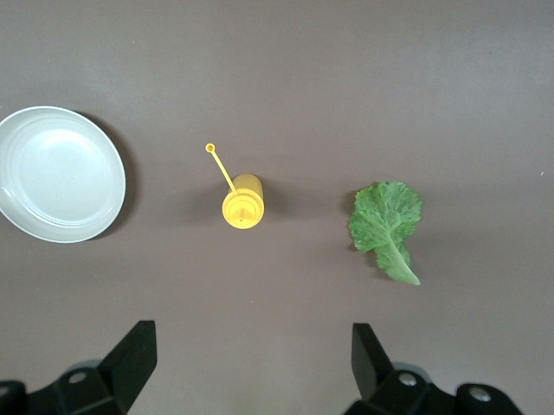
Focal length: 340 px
How far does point [98, 35] lie from the point of view of this shot? In centimeters, please. Round it. Digits only.
46
What is the distance between the camera and point [226, 284]? In centimeters, please. Round it. Digits only.
56
Compute the depth of point [197, 268] in camera coordinates. In centimeters, please. Round it. Digits only.
55
Next, the distance between point [226, 284] and point [197, 268]. In centimeters, please. Round it. Digits only.
5
I want to know how far point [195, 207] is from point [55, 117]. In centimeters, please. Round it. Digits only.
23
Tell me the distance from the viewpoint to point [225, 101]. In centimeters, please. Round it. Digits only.
49
